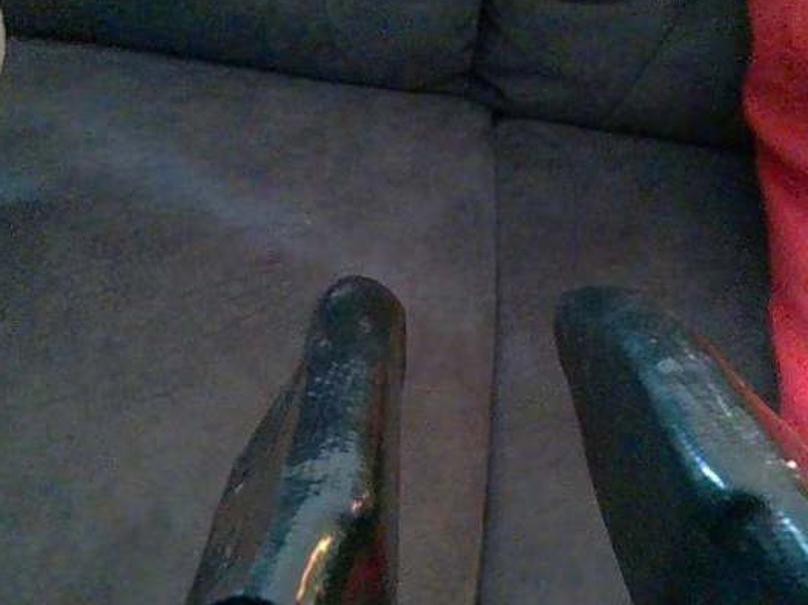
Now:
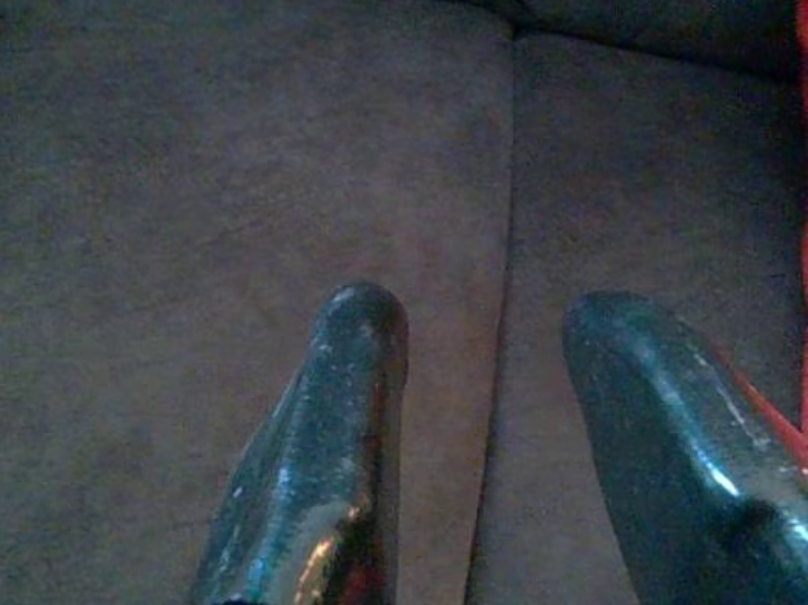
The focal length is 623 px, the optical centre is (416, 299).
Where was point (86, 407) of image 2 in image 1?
[109, 490]
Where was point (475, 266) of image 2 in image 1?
[466, 340]
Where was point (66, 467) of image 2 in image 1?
[91, 549]
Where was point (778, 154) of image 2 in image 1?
[742, 221]
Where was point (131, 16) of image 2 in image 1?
[144, 125]
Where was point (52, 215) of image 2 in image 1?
[76, 312]
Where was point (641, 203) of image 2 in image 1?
[618, 273]
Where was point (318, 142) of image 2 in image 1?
[317, 231]
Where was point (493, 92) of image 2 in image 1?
[476, 176]
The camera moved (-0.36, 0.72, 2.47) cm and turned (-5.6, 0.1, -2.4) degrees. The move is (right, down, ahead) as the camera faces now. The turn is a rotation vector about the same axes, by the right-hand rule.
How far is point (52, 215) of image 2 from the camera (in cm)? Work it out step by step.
Same point in image 1: (76, 312)
Lens distortion: small
Corrected for the turn = (76, 312) rotated by (5.6, -0.1, 2.4) degrees = (74, 237)
Disparity in x = 74 − 52 = 22 px
Pixels from centre = 74 − 416 = -342 px
Depth = (focal length × move right − pixels from centre × move ahead) / disparity = (623 × (-0.36) − (-342) × 2.47) / 22 = (-224.28 − (-844.74)) / 22 = 620.46 / 22 = 28.2 cm
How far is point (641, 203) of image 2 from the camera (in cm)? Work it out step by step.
Same point in image 1: (618, 273)
Lens distortion: small
Corrected for the turn = (618, 273) rotated by (5.6, -0.1, 2.4) degrees = (621, 220)
Disparity in x = 621 − 641 = -20 px
Pixels from centre = 621 − 416 = 205 px
Depth = (focal length × move right − pixels from centre × move ahead) / disparity = (623 × (-0.36) − 205 × 2.47) / (-20) = (-224.28 − 506.35) / (-20) = -730.63 / (-20) = 36.5 cm
